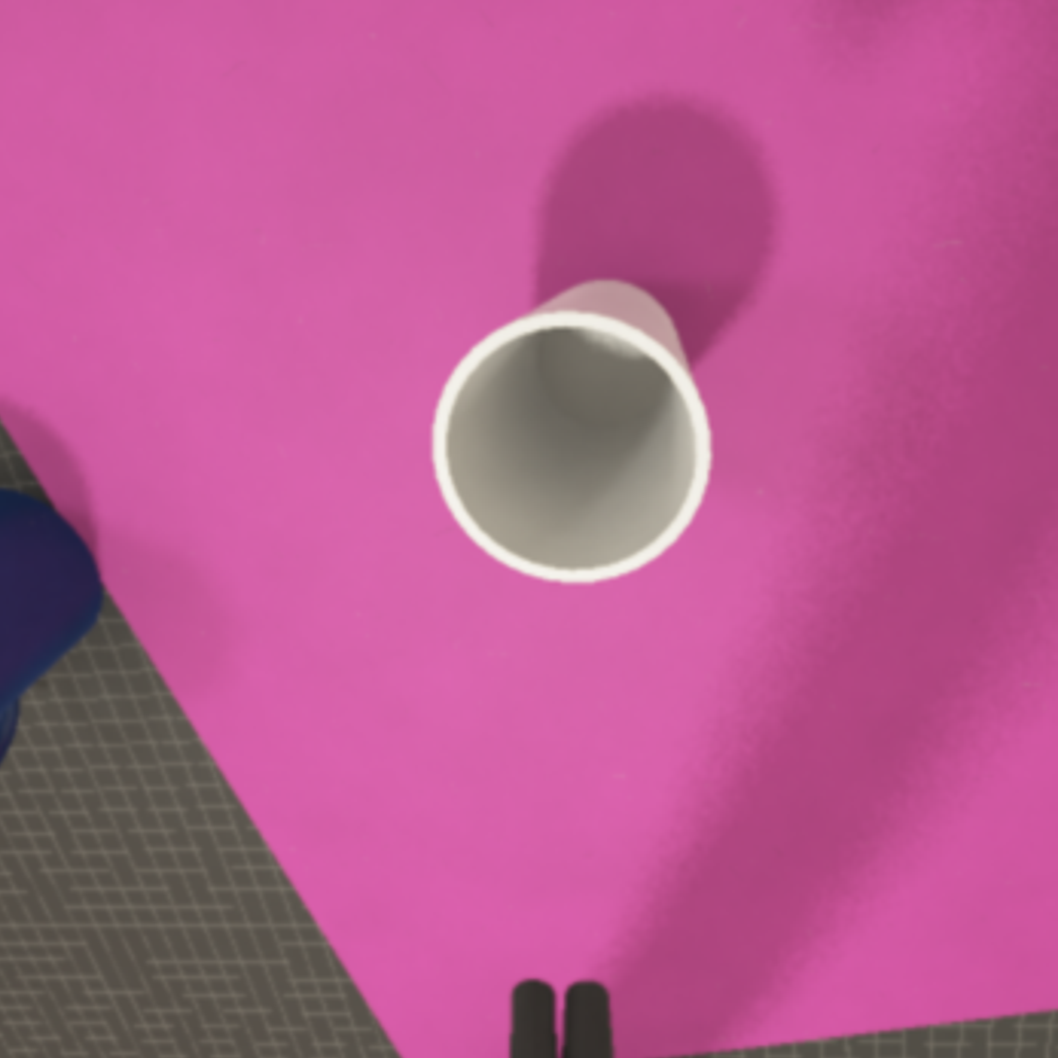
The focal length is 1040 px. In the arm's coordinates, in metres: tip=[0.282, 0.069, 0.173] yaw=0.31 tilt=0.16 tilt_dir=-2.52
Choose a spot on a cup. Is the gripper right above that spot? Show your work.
Cup: at (574, 437)
Going straight down, the gripper lands at: (653, 444)
Offset right in the image ≈ -0.026 m
Offset up in the image ≈ -0.006 m
Image right, in the arm's axes = (cos(yaw), sin(yaw)) = (cos(0.31), sin(0.31)) = (0.952, 0.305)
Image up, in the arm's axes = (-sin(yaw), cos(yaw)) = (-0.305, 0.952)
Move = offset right * image right + offset up * image up = -0.026 * (0.952, 0.305) + (-0.006) * (-0.305, 0.952) = (-0.023, -0.014) m
Target = tip + move = (0.282, 0.069) + (-0.023, -0.014) = (0.259, 0.055) m
Length of the move = sqrt((-0.023)^2 + (-0.014)^2) = 0.027 m
Lined up (within 0.02 m)? 0.027 >= 0.02, so no
